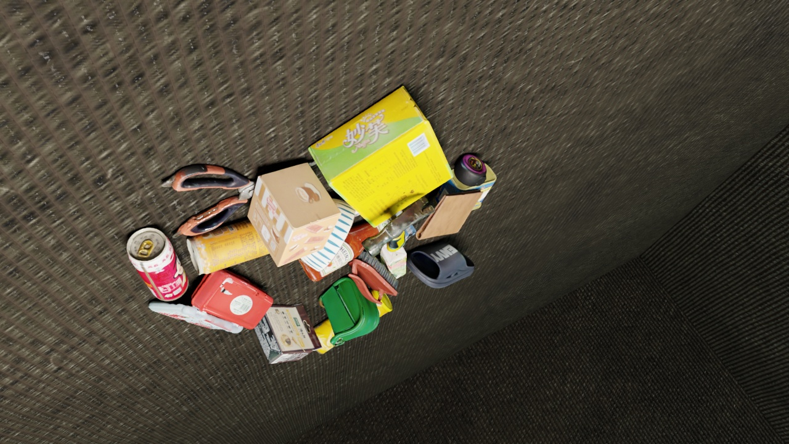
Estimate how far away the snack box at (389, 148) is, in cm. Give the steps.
Opposite edges: (332, 189), (431, 124)
Actual size: about 17.4 cm
Size in the image = sqrt((431 - 332)^2 + (189 - 124)^2) = 118 px
Focal length: about 570 px
Depth = focal length * actual size / size in the image = 570 * 17.4 / 118 = 84.1 cm
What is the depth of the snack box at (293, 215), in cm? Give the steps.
Opposite edges: (269, 172), (316, 251)
Actual size: about 12.4 cm
Size in the image = sqrt((316 - 269)^2 + (251 - 172)^2) = 92 px
Depth = focal length * actual size / size in the image = 570 * 12.4 / 92 = 76.8 cm
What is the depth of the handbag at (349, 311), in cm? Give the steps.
Opposite edges: (339, 278), (362, 336)
Actual size: about 13.4 cm
Size in the image = sqrt((362 - 339)^2 + (336 - 278)^2) = 62 px
Depth = focal length * actual size / size in the image = 570 * 13.4 / 62 = 123.2 cm
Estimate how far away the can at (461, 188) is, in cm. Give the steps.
Opposite edges: (435, 200), (496, 175)
Actual size: about 12.6 cm
Size in the image = sqrt((496 - 435)^2 + (200 - 175)^2) = 66 px
Depth = focal length * actual size / size in the image = 570 * 12.6 / 66 = 108.8 cm
